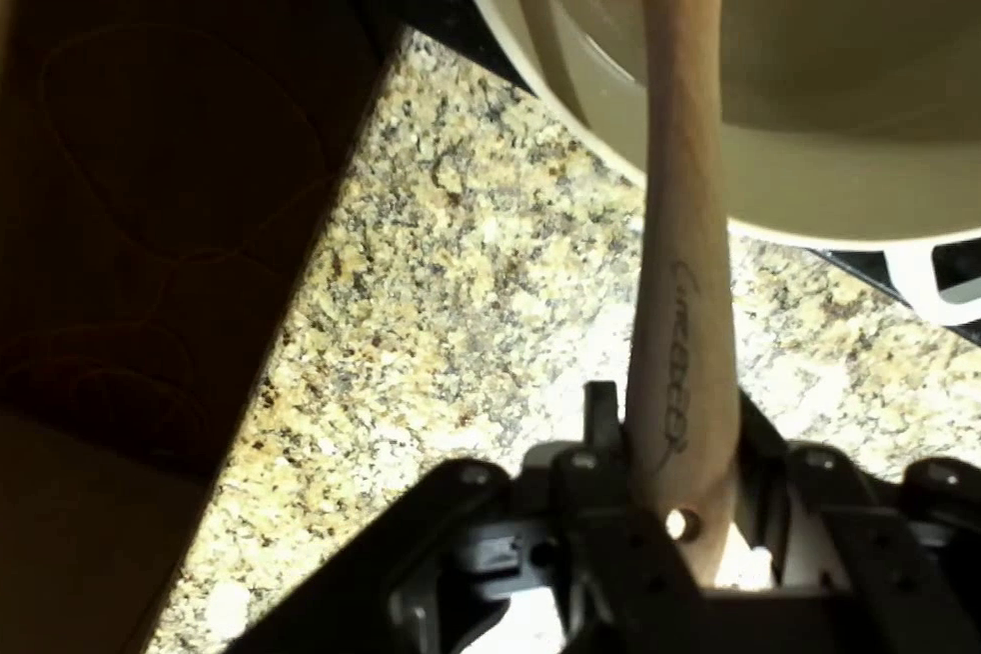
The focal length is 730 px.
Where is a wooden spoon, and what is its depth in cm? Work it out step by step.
Location: (683, 391)
Edge pixels: (638, 292), (730, 292)
Apparent size = 730 − 638 = 92 px
Physical size ≈ 1.8 cm
Distance from the camera = focal length × physical size / apparent size = 730 × 1.8 / 92 = 14.3 cm
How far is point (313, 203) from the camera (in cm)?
125.3
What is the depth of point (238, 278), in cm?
133.1
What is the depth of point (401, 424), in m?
0.462
